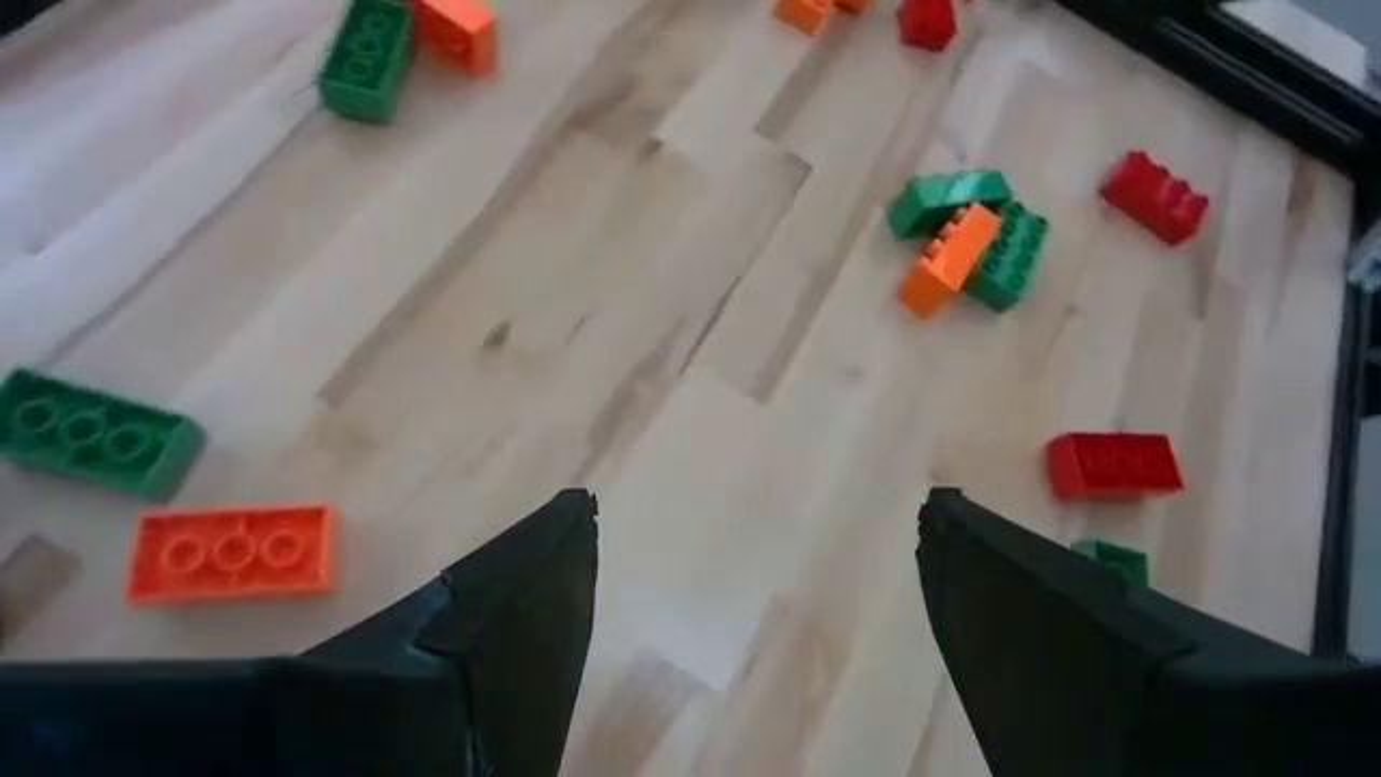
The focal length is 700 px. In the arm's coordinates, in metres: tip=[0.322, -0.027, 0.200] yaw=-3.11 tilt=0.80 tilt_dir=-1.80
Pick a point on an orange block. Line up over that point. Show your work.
Orange block: at (229, 549)
Going straight down, the gripper lands at: (596, 637)
Gap right in the image ~ -0.140 m
Gap up in the image ~ 0.026 m
Image right, in the arm's axes = (cos(yaw), sin(yaw)) = (cos(-3.11), sin(-3.11)) = (-1.000, -0.032)
Image up, in the arm's axes = (-sin(yaw), cos(yaw)) = (0.032, -1.000)
Move = gap right * image right + gap up * image up = -0.140 * (-1.000, -0.032) + 0.026 * (0.032, -1.000) = (0.141, -0.022) m
New position = tip + move = (0.322, -0.027) + (0.141, -0.022) = (0.463, -0.049) m
Distance to move = sqrt(0.141**2 + (-0.022)**2) = 0.143 m
Lined up before moving (within 0.02 m)? 0.143 >= 0.02, so no
